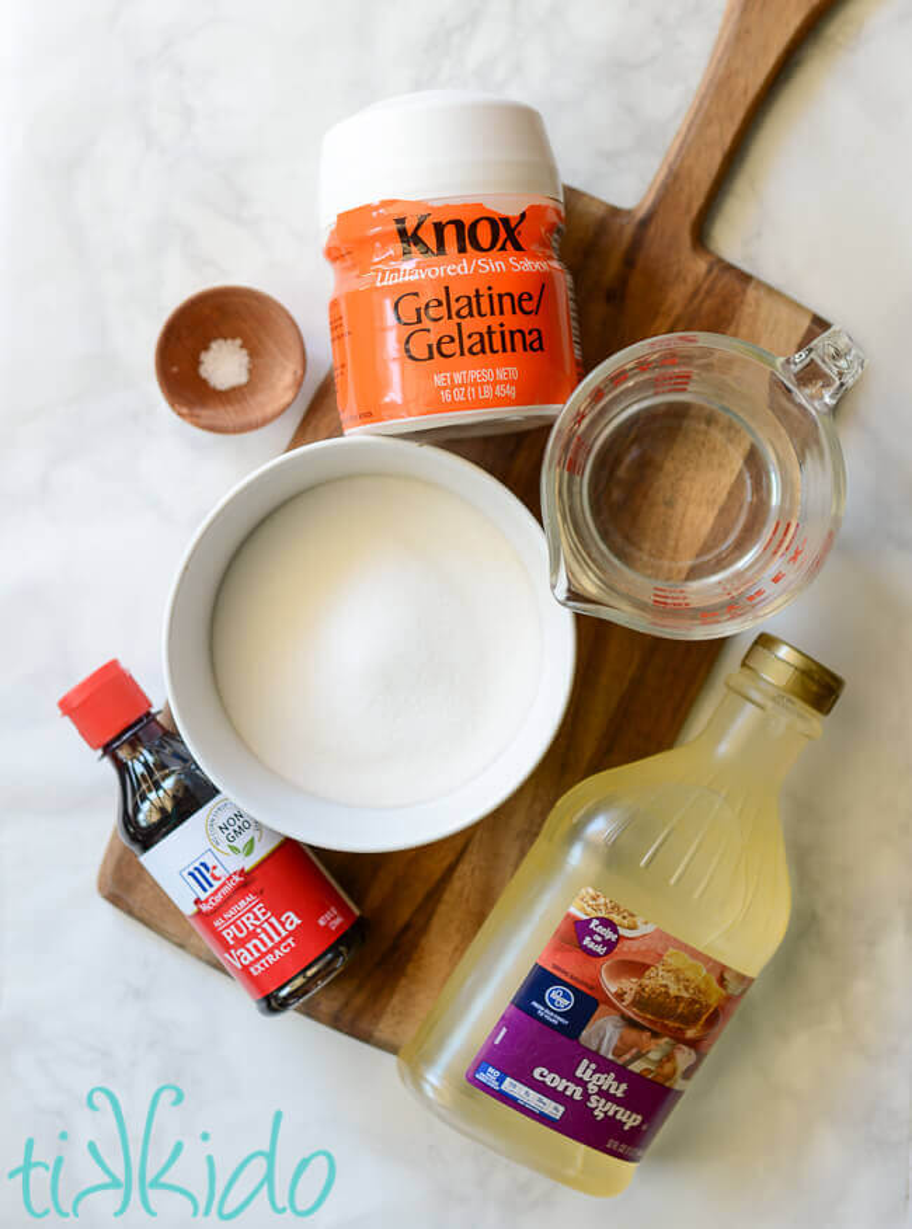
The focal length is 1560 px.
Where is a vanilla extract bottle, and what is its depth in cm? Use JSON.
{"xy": [218, 852], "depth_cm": 64.1}
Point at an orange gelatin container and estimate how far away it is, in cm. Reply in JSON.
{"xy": [448, 268], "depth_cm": 58.7}
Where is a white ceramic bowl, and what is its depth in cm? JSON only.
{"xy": [206, 697], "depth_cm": 64.5}
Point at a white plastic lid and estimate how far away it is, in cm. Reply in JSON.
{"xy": [435, 152], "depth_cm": 58.3}
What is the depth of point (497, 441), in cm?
67.3
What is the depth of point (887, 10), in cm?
68.5
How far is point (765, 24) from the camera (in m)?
0.659
